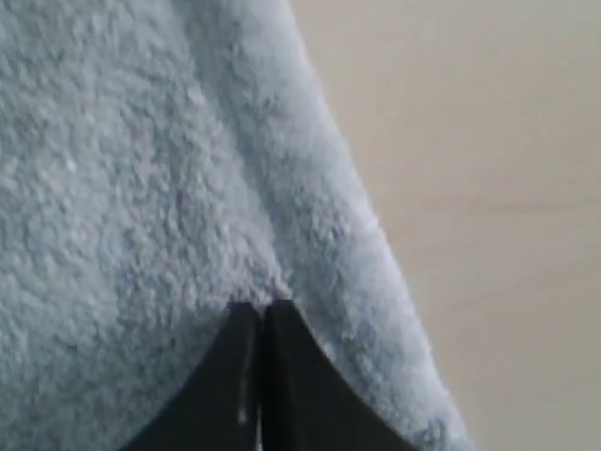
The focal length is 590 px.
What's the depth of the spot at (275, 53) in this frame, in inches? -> approximately 4.7 in
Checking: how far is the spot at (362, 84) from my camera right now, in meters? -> approximately 0.125 m
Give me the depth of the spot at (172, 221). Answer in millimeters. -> approximately 119 mm
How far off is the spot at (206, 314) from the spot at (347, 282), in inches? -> approximately 1.2 in
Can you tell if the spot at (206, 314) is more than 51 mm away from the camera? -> yes
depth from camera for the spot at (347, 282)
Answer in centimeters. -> approximately 12.6 cm
